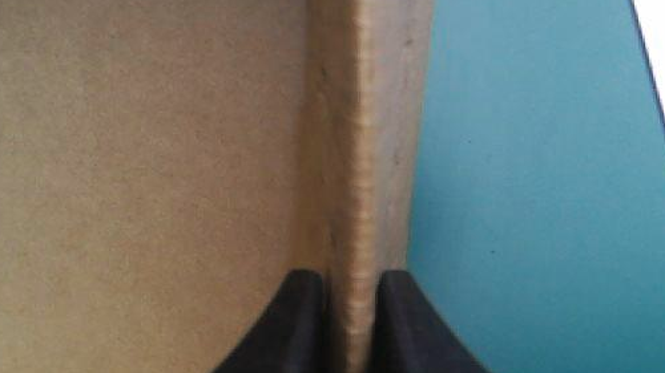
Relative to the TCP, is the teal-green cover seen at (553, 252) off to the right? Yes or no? yes
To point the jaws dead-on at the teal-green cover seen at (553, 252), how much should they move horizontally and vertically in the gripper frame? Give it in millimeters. right: 83 mm and down: 59 mm
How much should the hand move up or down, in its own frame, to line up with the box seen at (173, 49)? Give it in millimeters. up: 33 mm
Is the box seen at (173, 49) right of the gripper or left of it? left
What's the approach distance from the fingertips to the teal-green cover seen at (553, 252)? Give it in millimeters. approximately 127 mm
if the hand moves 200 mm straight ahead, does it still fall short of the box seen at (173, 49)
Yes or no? no
